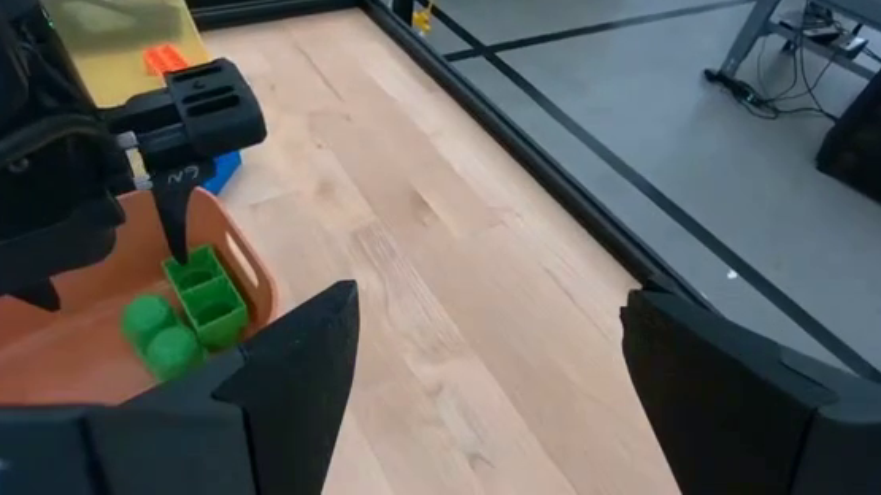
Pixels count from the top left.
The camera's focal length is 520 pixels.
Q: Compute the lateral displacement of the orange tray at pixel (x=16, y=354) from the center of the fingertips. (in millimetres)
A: Maybe 271 mm to the left.
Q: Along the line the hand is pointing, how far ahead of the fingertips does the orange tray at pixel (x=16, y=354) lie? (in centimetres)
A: 17 cm along the approach axis.
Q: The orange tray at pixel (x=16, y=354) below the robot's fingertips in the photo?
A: Yes.
